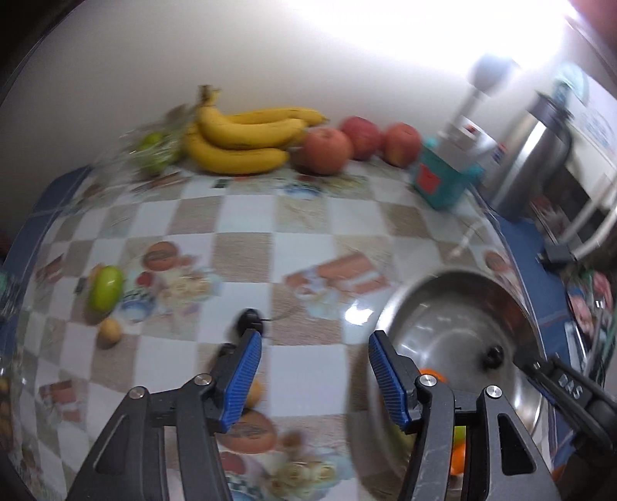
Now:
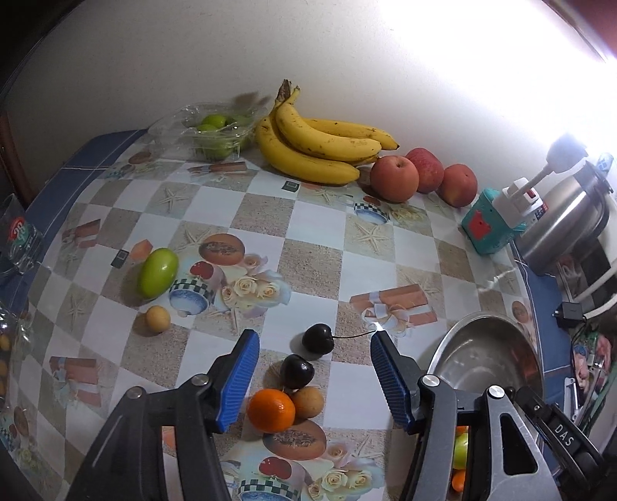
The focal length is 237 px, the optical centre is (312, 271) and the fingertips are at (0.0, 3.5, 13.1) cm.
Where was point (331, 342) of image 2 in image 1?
[260, 325]
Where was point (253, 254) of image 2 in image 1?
[187, 254]
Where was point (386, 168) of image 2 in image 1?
[312, 143]
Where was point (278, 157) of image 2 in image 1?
[208, 158]
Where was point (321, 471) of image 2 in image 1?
[278, 464]
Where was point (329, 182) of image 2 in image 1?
[259, 170]
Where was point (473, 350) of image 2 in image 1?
[440, 311]
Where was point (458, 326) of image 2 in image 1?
[414, 286]
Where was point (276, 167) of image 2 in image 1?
[208, 168]
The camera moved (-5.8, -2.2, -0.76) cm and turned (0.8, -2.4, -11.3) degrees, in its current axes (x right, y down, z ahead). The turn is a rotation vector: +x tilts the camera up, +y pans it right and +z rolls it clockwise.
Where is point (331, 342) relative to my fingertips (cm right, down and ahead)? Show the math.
Match in image 1: (260, 325)
Lens distortion: small
Corrected for the turn = (260, 325) rotated by (-0.8, 2.4, 11.3) degrees = (260, 318)
Parallax in x = 260 - 331 = -71 px
Pixels from centre = 260 - 312 = -52 px
Depth = (focal length × move right - pixels from centre × move ahead) / parallax = (237 × (-5.8) - (-52) × (-0.76)) / (-71) = (-1374.6 - 39.52) / (-71) = -1414.12 / (-71) = 19.9 cm
Right of the camera ≈ 1.7 cm
Down from the camera ≈ 6.1 cm
From the fingertips = (right, down, depth) - fingertips = (1.7, 6.1, 19.9) - (0.0, 3.5, 13.1) = (1.7, 2.6, 6.8) cm
Between the fingers? no
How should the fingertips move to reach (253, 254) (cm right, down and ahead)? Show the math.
Match in image 1: (187, 254)
Lens distortion: too large to triangulate
Estimated depth ≈ 24.6 cm
Right of the camera = (x - centre x) × depth / focal length = (253 - 312) × 24.6 / 237 = -6.1 cm
Down from the camera = (y - centre y) × depth / focal length = (254 - 271) × 24.6 / 237 = -1.8 cm
From the fingertips = (right, down, depth) - fingertips = (-6.1, -1.8, 24.6) - (0.0, 3.5, 13.1) = (-6.1, -5.3, 11.5) cm
Between the fingers? no
